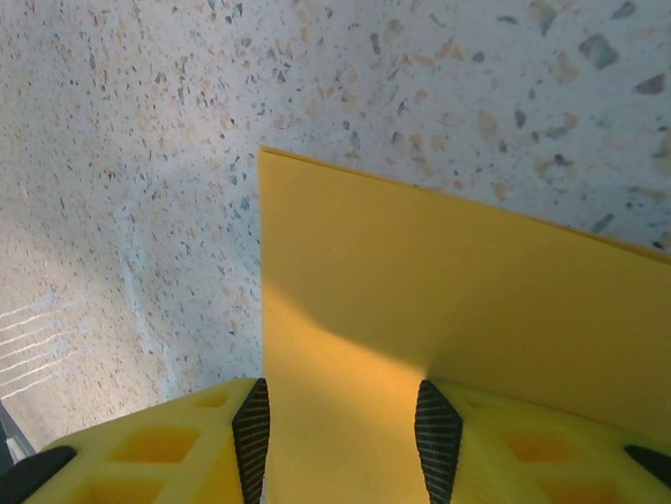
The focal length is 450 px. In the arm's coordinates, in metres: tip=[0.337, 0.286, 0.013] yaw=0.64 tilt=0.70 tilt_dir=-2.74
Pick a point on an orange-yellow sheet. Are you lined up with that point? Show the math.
Orange-yellow sheet: pixel (397, 284)
Spot straight below the gripper: (374, 377)
Error right in the picture ≈ 0.006 m
Error up in the picture ≈ 0.024 m
Picture right, in the arm's axes = (cos(yaw), sin(yaw)) = (cos(0.64), sin(0.64)) = (0.802, 0.597)
Picture up, in the arm's axes = (-sin(yaw), cos(yaw)) = (-0.597, 0.802)
Move = error right × picture right + error up × picture up = 0.006 × (0.802, 0.597) + 0.024 × (-0.597, 0.802) = (-0.010, 0.023) m
New position = tip + move = (0.337, 0.286) + (-0.010, 0.023) = (0.327, 0.309) m
Length of the move = √((-0.010)² + 0.023²) = 0.025 m
Lined up (within 0.02 m)? 0.025 ≥ 0.02, so no
